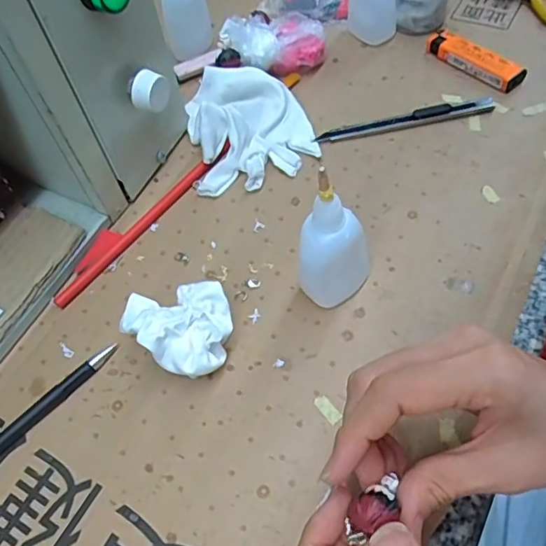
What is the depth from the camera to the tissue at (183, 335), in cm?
32.3
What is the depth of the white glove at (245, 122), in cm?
41.5
